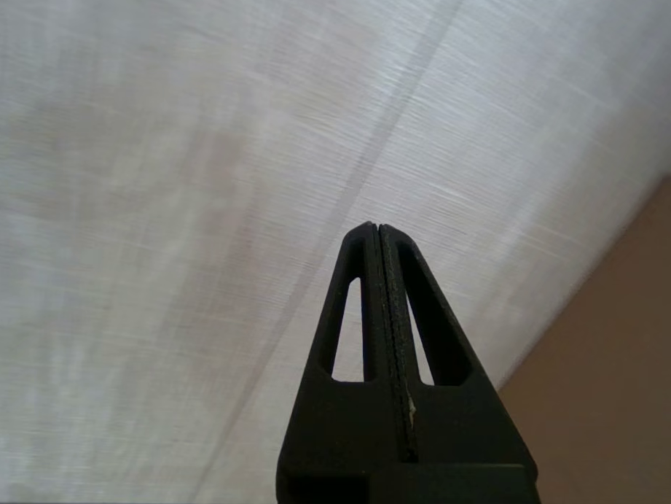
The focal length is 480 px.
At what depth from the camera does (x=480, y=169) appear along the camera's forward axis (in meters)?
0.216

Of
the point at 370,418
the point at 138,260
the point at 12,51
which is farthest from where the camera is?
the point at 138,260

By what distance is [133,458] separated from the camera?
0.262m

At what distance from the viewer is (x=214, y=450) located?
0.278 m

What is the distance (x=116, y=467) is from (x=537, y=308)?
10.24 inches

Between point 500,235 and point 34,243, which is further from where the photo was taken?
point 500,235

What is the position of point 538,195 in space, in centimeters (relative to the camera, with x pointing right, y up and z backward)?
(10.1, 2.8, -23.5)

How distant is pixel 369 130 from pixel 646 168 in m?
0.158

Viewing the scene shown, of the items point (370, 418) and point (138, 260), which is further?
point (138, 260)

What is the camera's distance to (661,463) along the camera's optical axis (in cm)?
21.1

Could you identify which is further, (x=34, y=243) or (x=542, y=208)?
(x=542, y=208)

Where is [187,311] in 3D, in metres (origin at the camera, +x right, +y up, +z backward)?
(-0.068, -0.027, -0.216)

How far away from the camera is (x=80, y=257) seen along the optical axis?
0.613 feet

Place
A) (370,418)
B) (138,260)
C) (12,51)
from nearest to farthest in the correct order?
1. (370,418)
2. (12,51)
3. (138,260)

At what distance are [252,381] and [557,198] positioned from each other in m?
0.185

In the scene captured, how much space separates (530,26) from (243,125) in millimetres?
117

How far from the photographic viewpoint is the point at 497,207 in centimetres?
23.2

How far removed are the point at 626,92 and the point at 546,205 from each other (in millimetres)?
61

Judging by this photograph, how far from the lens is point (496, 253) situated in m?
0.250

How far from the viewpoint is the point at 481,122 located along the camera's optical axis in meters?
0.202

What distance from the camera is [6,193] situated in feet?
0.543

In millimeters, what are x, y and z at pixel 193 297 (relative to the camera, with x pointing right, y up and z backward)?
(-64, -21, -213)
